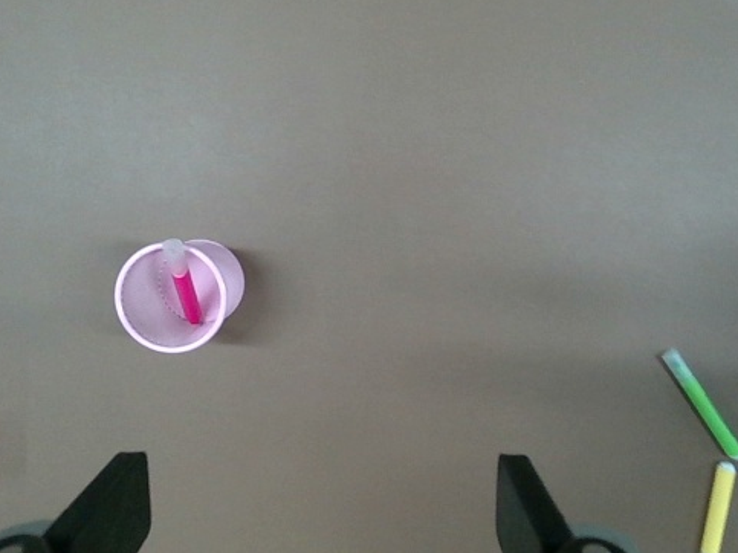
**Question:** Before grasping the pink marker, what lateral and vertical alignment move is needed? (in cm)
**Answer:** Left 13.4 centimetres / up 4.8 centimetres

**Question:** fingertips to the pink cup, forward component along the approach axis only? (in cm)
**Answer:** Approximately 36.0 centimetres

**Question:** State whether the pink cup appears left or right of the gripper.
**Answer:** Left

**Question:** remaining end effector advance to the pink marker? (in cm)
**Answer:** Approximately 29.8 centimetres

